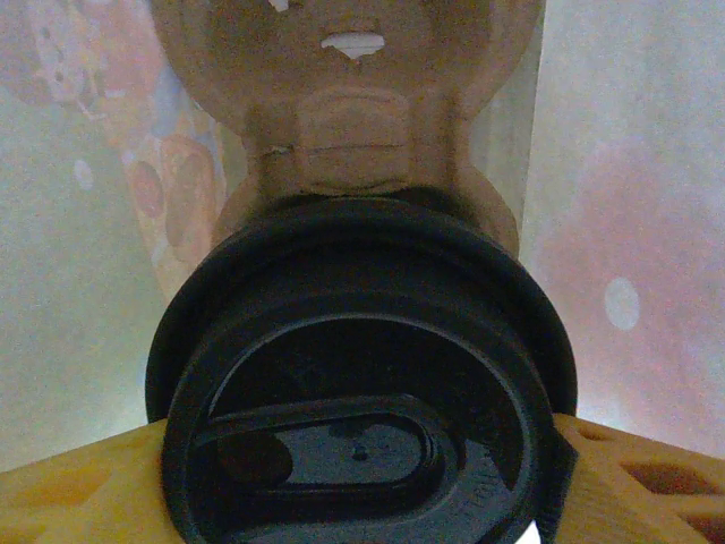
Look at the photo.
### Quick one: depth of pixel (321, 493)? Use cm. A rough figure will do.
8 cm

### Is the coffee near (363, 307) at less than 3 cm from the camera?
no

### Depth estimate for pixel (172, 405), please. Use cm. A rough figure will do.
7 cm

### How far is pixel (355, 297) from where the picture was taken? Use cm. A rough figure will do.
7 cm

### What is the distance between the camera and pixel (182, 466)? Use cm. A rough figure will do.
7 cm

### I need to know if pixel (161, 526) is closer than 4 cm to the camera.
no

### what is distance of pixel (427, 370) to the camera
Use cm. A rough figure will do.
7 cm

### What's the z-distance of pixel (462, 231) from the camera? Use cm. A rough figure will do.
8 cm

